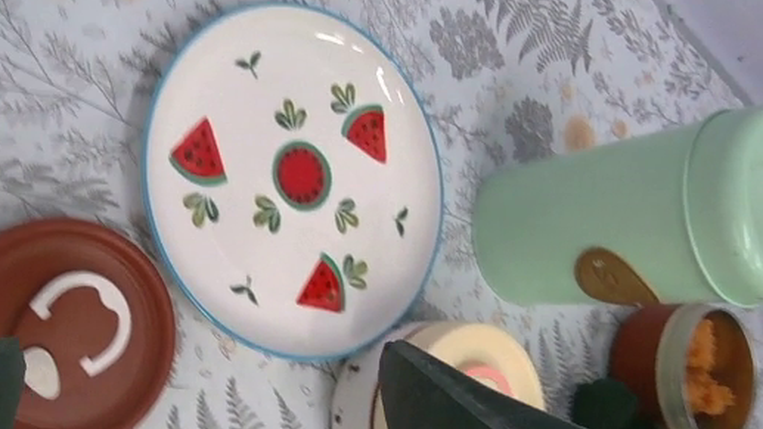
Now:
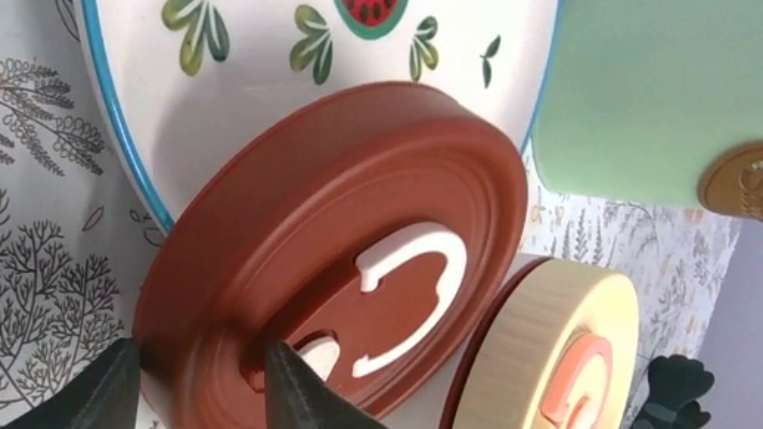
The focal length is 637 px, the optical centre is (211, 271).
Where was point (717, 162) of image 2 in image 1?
[574, 266]
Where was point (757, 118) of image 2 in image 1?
[583, 235]
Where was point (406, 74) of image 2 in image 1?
[334, 229]
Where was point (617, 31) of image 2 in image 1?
[506, 195]
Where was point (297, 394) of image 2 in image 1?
on the gripper
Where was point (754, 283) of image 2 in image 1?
out of view
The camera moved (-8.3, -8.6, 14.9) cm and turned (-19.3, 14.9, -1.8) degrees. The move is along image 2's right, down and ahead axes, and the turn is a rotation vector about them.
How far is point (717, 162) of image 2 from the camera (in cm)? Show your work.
Same point in image 1: (574, 266)
Lens distortion: too large to triangulate
Depth: about 24.6 cm
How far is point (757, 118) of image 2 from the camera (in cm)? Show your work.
Same point in image 1: (583, 235)
Lens distortion: too large to triangulate
Depth: about 23.3 cm
